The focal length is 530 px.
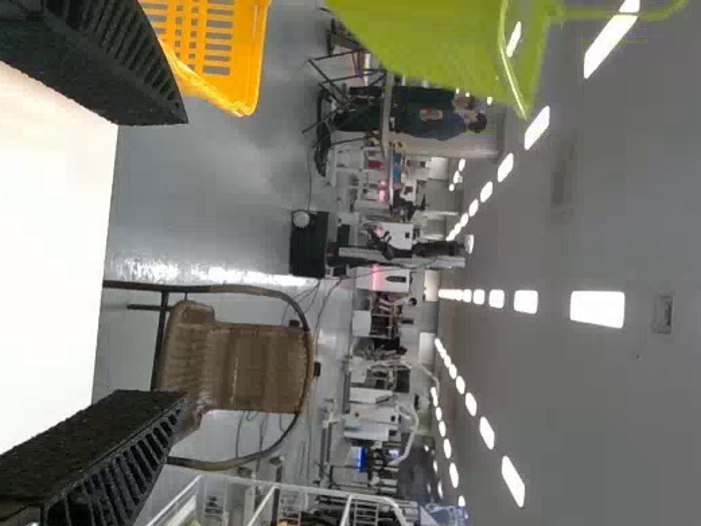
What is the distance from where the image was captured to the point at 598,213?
452.0 centimetres

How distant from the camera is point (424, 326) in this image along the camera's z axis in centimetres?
903.6

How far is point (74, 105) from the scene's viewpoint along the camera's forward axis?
0.593 m

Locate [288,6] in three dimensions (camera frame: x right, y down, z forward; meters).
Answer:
(-0.473, -1.978, 4.046)

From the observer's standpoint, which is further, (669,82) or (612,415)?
(612,415)

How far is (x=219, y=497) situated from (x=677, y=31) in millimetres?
4223

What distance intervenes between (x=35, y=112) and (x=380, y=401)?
7.320 metres

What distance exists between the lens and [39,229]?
1.829 ft

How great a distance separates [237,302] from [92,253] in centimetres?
274.9

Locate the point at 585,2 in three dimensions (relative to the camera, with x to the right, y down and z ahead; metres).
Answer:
(2.370, -2.638, 5.166)

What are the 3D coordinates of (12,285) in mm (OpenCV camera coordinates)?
(-328, 22, 527)

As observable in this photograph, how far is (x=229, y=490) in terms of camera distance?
11.496 ft

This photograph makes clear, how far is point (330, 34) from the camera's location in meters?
5.407

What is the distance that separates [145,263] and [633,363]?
331.6 cm

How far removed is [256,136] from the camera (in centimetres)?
350.1

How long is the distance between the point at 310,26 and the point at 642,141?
2984mm

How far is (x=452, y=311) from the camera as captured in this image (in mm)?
8913

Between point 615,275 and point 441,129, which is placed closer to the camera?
point 615,275

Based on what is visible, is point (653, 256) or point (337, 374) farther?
point (337, 374)

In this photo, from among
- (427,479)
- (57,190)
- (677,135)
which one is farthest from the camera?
(427,479)

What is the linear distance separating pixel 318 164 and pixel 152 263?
3.451m

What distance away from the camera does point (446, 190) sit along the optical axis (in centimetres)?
858.3

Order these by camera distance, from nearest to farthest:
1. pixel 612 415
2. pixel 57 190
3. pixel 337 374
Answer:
pixel 57 190, pixel 612 415, pixel 337 374
